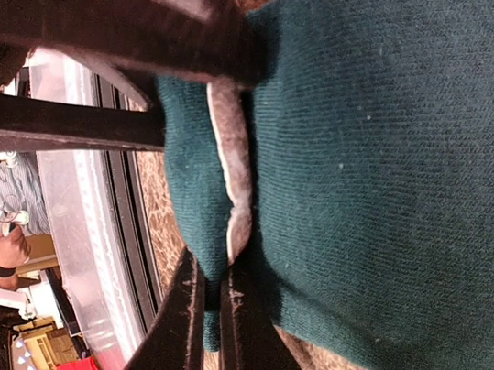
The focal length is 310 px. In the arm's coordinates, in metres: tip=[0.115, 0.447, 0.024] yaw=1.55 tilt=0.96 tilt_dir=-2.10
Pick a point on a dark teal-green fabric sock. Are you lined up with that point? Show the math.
Dark teal-green fabric sock: pixel (378, 259)
Spot straight below the gripper: (222, 259)
Error right in the image ≈ 0.042 m
Error up in the image ≈ 0.017 m
Image right, in the arm's axes = (cos(yaw), sin(yaw)) = (cos(1.55), sin(1.55)) = (0.021, 1.000)
Image up, in the arm's axes = (-sin(yaw), cos(yaw)) = (-1.000, 0.021)
Move = error right × image right + error up × image up = 0.042 × (0.021, 1.000) + 0.017 × (-1.000, 0.021) = (-0.016, 0.042) m
Target = tip + move = (0.115, 0.447) + (-0.016, 0.042) = (0.099, 0.489) m
Distance to move = √((-0.016)² + 0.042²) = 0.045 m
Lined up (within 0.02 m)? 0.045 ≥ 0.02, so no
